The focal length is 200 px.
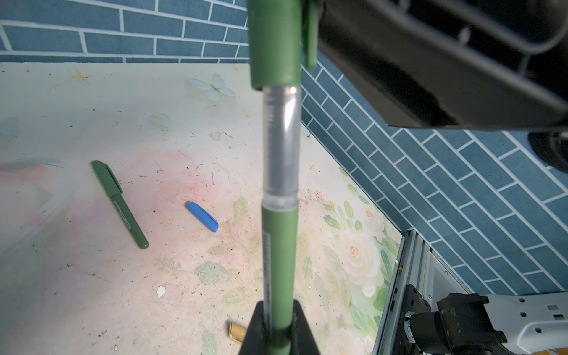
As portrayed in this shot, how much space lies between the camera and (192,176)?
0.35 meters

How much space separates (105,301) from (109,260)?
4.3 centimetres

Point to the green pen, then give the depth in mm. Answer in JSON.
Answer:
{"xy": [278, 261], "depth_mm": 65}

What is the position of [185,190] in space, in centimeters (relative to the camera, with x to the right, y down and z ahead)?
(-15.1, -0.5, 33.3)

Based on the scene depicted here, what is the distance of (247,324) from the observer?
0.917 feet

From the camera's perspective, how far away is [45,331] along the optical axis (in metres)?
0.19

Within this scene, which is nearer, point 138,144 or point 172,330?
point 172,330

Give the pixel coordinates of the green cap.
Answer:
[275,43]

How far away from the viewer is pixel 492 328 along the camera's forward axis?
28.3 centimetres

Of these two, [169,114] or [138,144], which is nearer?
[138,144]

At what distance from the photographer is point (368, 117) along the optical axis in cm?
58.0

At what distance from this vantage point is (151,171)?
1.053 feet

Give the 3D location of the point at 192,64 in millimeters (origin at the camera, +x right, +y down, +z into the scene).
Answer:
(-213, -307, 506)

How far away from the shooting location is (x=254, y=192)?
39.9 cm

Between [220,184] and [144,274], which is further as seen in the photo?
[220,184]

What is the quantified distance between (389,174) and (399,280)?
0.930ft

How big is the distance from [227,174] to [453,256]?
2.279 ft

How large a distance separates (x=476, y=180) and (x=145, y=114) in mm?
757

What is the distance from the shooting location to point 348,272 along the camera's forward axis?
16.41 inches
